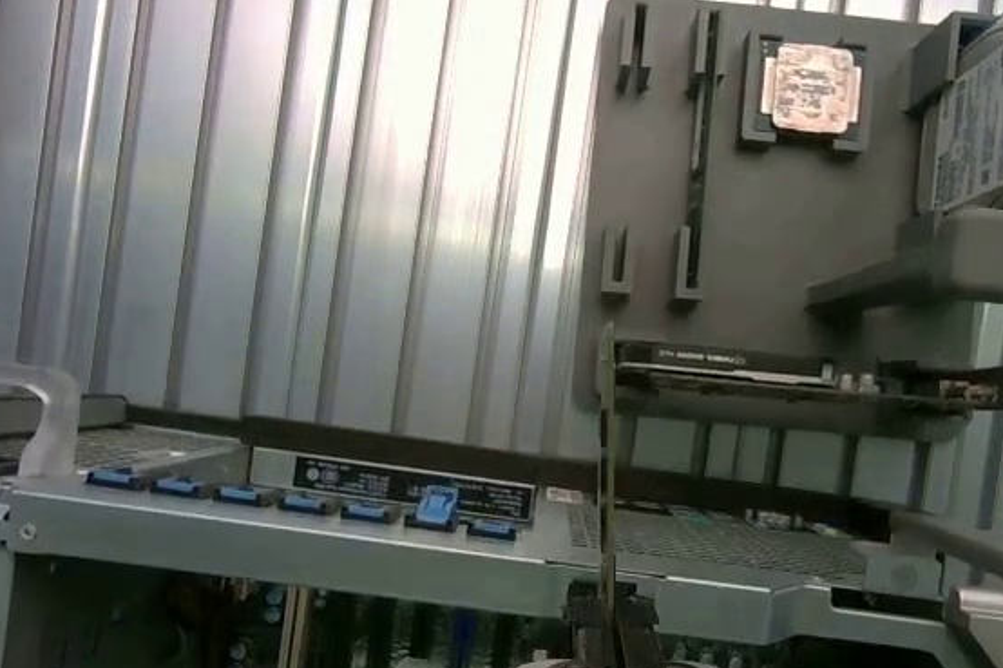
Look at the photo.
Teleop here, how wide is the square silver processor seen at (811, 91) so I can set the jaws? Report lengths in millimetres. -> 48 millimetres
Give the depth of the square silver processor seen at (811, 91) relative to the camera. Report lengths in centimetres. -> 35 centimetres
